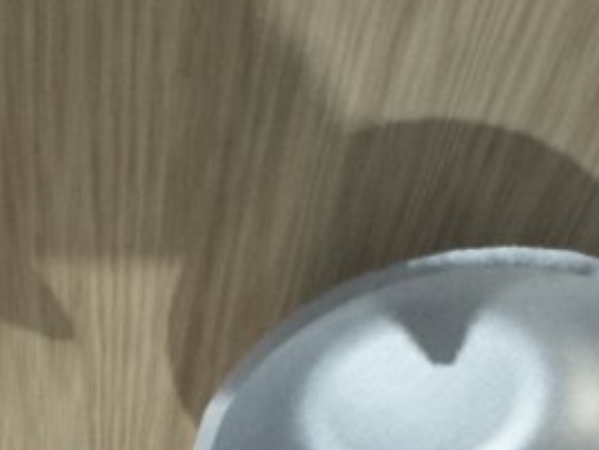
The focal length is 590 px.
[INFO] pixel (145, 397) distance from lens: 121 mm
[INFO] pixel (50, 7) depth from viewpoint: 89 mm
[INFO] the bowl at (419, 413) depth value: 123 mm
[INFO] pixel (457, 112) camera depth: 102 mm
[INFO] depth reading for pixel (491, 172): 107 mm
[INFO] estimated depth of pixel (350, 237): 109 mm
